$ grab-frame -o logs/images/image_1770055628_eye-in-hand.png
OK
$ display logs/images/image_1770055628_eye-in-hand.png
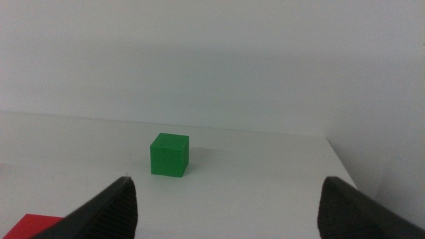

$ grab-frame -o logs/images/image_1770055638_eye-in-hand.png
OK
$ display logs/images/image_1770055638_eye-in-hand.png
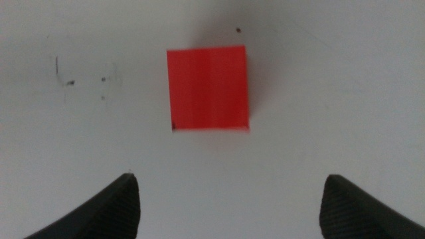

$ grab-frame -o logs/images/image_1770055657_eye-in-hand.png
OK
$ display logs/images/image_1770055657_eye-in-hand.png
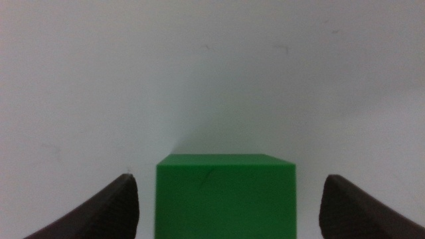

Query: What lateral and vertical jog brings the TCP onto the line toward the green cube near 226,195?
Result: Left 1 mm and up 8 mm.
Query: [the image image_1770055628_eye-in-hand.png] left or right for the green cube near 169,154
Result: Left.
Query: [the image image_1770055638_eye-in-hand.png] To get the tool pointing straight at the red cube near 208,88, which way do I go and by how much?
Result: Left 9 mm and up 26 mm.
